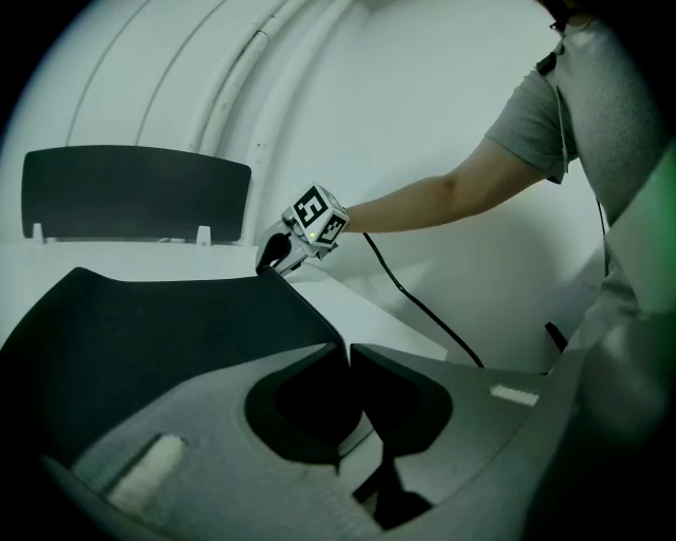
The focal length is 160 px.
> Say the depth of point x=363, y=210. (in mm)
278
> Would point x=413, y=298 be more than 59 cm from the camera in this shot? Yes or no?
no
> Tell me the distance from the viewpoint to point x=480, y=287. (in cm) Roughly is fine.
31
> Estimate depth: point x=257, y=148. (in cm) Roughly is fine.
40
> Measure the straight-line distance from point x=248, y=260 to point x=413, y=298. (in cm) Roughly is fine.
44
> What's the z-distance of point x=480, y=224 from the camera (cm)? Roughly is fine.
30
